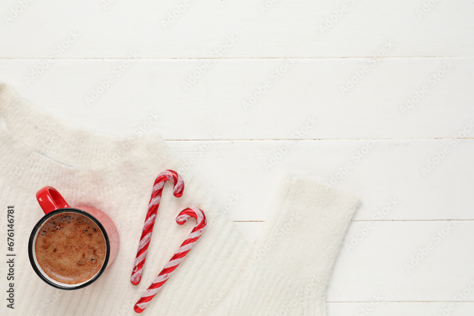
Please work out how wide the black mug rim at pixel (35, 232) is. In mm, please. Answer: 84 millimeters
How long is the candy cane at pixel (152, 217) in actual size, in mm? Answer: 141 millimeters
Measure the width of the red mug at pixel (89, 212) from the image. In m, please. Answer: 0.093 meters
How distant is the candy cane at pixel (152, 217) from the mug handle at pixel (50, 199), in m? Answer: 0.113 meters
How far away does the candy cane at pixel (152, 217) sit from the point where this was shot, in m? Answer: 0.478 meters
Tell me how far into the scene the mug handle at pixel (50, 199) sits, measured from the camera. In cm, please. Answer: 42.3 centimeters
